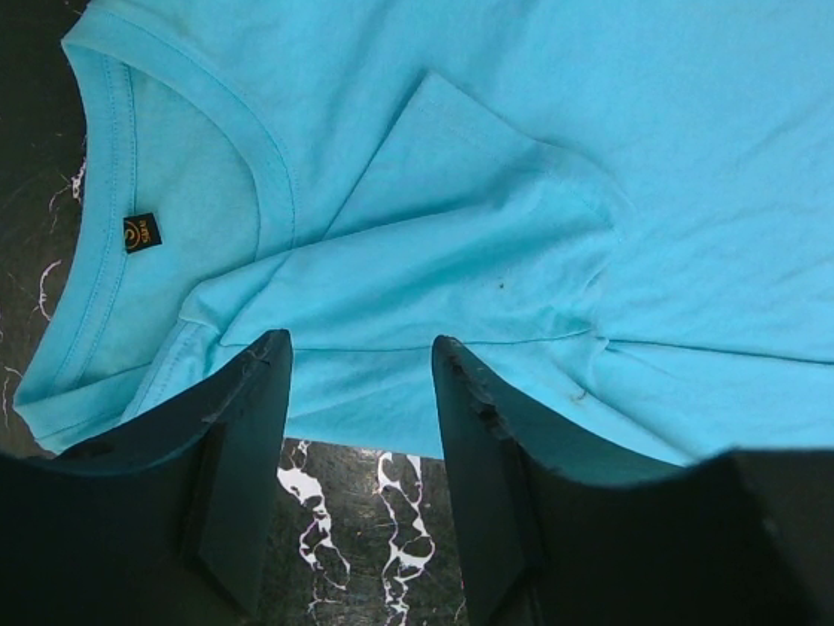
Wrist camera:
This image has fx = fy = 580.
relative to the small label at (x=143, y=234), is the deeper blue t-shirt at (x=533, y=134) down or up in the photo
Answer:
up
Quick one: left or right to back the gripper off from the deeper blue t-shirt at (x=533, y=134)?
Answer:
left
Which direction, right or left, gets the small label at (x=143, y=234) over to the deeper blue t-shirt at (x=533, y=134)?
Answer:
right
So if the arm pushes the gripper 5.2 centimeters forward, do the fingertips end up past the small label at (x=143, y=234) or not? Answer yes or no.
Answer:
no
